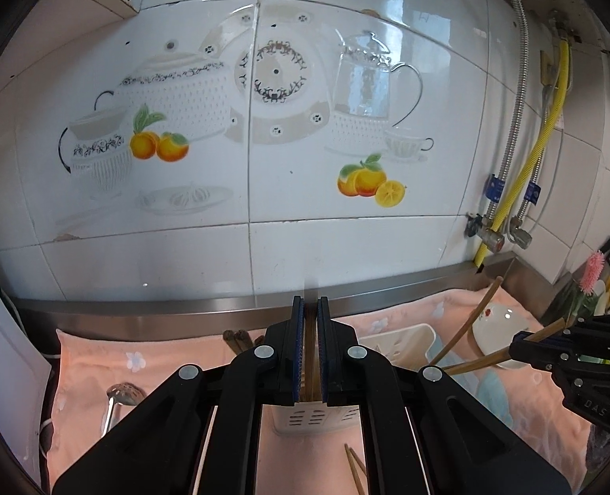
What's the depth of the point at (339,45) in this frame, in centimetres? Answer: 18.1 centimetres
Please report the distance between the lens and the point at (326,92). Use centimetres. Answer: 20.9 centimetres
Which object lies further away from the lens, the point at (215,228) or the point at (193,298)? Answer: the point at (193,298)
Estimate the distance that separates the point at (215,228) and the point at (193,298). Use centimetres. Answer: 11.4 centimetres
